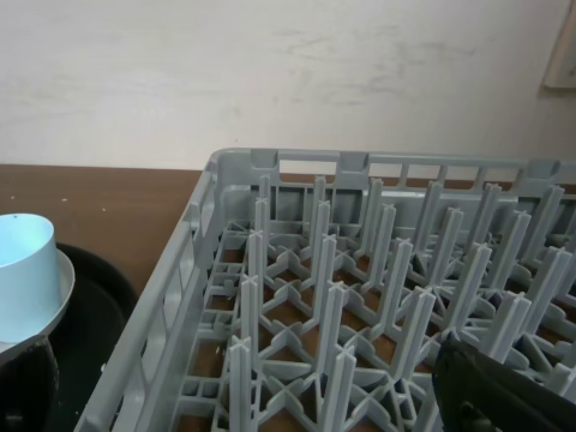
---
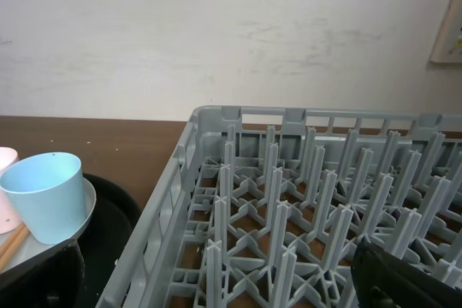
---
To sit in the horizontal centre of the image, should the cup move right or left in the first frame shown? right
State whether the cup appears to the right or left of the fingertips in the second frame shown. left
